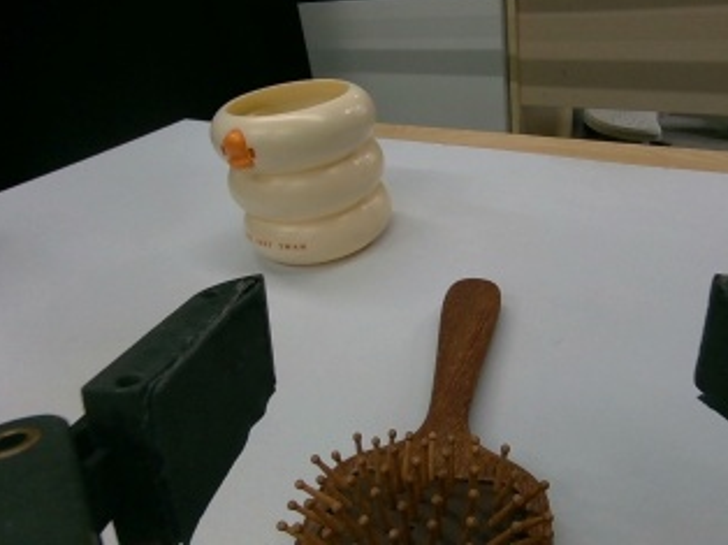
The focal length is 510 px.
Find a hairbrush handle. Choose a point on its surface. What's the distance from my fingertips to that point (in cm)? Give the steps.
Where the fingertips would meet: pixel (479, 295), depth: about 11.2 cm
Hairbrush handle: pixel (471, 300), depth: about 25.9 cm
Forward = object depth - fingertip depth = 25.9 - 11.2 = 14.7 cm
Right of the fingertips: about 0.8 cm
Down from the fingertips: about 1.1 cm
Straight-line distance = sqrt(forward^2 + right^2 + down^2) = sqrt(14.7^2 + 0.8^2 + 1.1^2) = 14.8 cm
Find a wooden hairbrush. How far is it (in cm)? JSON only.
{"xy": [425, 488], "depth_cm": 15.7}
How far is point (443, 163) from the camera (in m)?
0.46
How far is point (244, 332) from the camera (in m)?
0.08
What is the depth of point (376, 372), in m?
0.25
